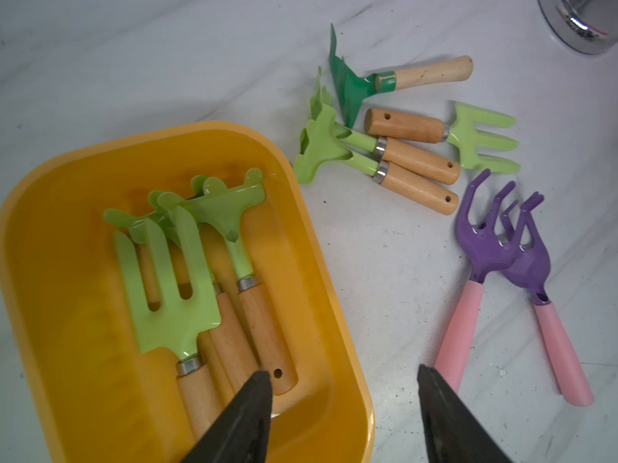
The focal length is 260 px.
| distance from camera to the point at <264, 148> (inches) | 7.1 |
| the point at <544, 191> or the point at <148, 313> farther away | point at <544, 191> |
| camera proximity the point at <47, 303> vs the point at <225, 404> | point at <47, 303> |
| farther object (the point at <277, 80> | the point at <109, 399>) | point at <277, 80> |
